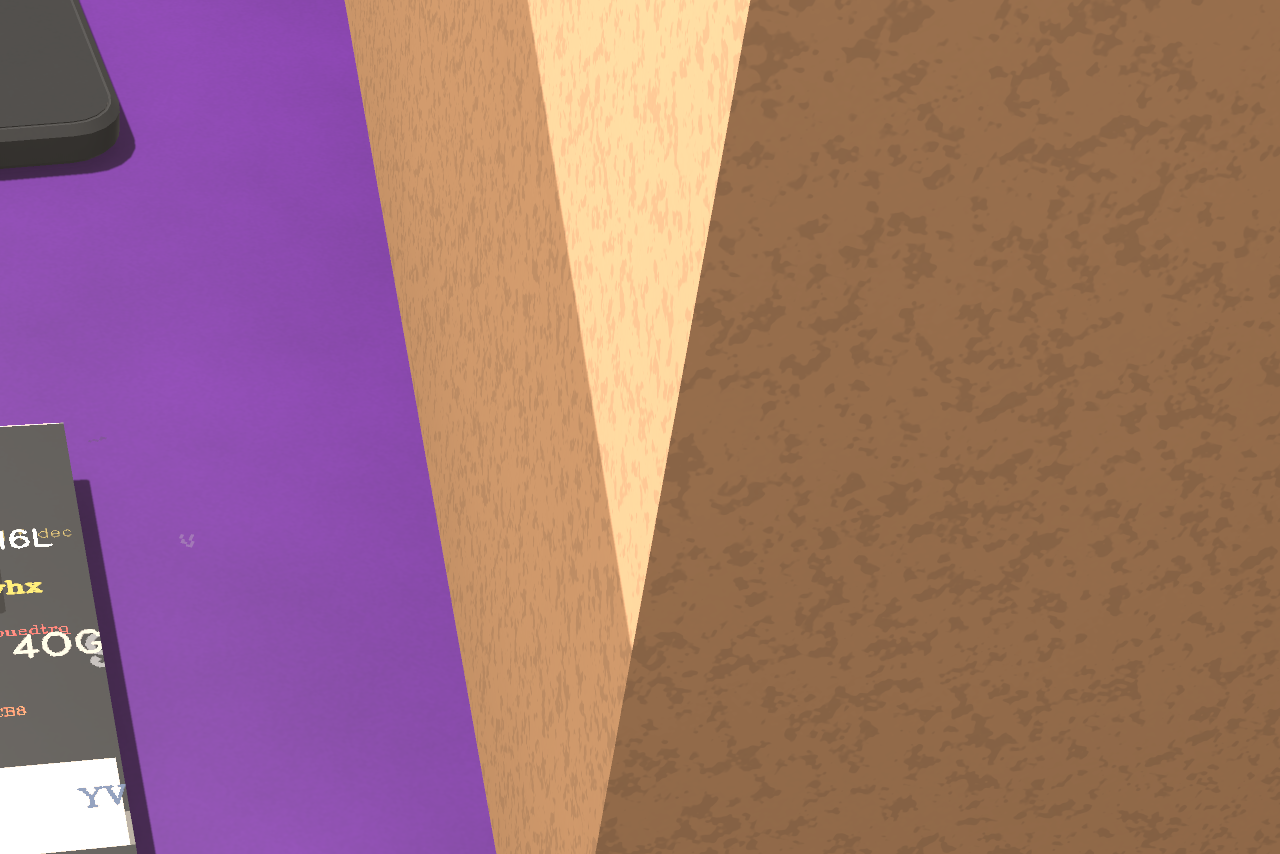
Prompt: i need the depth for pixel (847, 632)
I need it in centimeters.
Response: About 30.0 cm

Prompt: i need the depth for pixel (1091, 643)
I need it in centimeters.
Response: About 30.8 cm

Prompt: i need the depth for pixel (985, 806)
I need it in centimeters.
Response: About 32.2 cm

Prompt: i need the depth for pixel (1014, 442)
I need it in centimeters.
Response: About 28.7 cm

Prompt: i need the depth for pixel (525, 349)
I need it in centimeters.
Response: About 35.7 cm

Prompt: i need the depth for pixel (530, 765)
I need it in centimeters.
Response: About 35.5 cm

